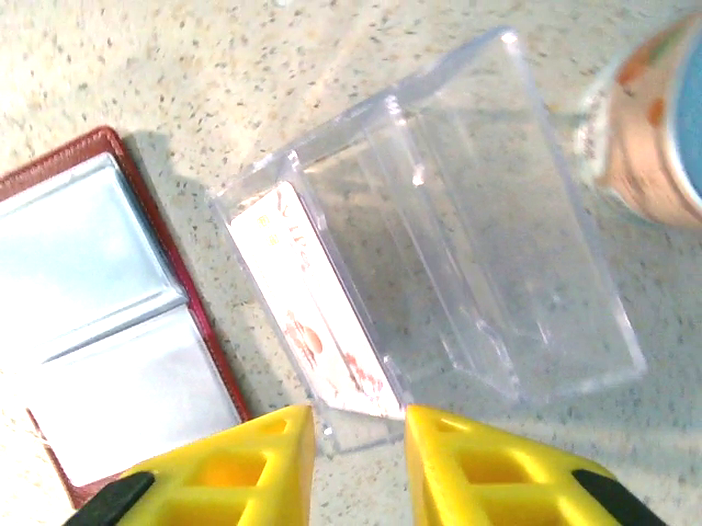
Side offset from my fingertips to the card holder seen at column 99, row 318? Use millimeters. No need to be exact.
left 115 mm

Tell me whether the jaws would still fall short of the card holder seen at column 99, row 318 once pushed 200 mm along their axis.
no

